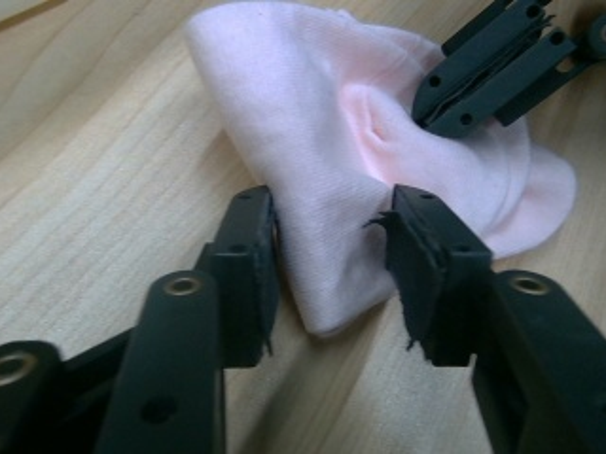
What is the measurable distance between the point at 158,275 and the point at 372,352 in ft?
0.190

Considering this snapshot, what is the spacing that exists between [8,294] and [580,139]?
190 millimetres

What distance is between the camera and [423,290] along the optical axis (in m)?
0.073

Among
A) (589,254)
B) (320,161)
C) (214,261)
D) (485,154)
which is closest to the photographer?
(214,261)

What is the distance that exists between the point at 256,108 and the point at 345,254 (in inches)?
1.48

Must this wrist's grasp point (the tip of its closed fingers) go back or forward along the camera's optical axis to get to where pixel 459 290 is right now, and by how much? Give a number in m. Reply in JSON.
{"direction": "back", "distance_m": 0.045}

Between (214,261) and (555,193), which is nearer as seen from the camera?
(214,261)

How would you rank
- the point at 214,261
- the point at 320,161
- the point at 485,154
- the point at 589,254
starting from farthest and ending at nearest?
the point at 589,254, the point at 485,154, the point at 320,161, the point at 214,261

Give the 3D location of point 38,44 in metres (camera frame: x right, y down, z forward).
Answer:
(-0.084, -0.058, 0.130)

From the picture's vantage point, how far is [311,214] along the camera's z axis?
89 millimetres

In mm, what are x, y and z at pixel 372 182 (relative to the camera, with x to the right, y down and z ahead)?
(16, -10, 94)

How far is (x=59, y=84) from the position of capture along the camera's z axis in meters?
0.124

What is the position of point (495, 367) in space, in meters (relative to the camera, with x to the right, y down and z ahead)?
(0.030, 0.022, 0.063)

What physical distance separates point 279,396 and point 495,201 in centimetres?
7.3

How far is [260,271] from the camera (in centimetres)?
7.0

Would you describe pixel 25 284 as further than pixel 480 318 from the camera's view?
Yes

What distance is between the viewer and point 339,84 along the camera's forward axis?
10.7 centimetres

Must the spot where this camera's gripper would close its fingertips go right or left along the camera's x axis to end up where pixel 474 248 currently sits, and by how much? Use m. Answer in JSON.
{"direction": "right", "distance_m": 0.018}

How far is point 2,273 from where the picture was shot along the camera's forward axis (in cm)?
9.8

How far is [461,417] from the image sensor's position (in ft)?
0.332

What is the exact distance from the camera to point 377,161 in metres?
0.104

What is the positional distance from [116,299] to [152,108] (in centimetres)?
6.0

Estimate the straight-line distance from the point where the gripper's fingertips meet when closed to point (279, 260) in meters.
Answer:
0.023

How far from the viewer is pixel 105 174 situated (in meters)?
0.114

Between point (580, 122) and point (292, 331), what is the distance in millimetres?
141

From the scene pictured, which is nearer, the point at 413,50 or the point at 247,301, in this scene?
the point at 247,301

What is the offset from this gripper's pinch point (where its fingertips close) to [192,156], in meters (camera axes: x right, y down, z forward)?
(-0.043, -0.023, 0.010)
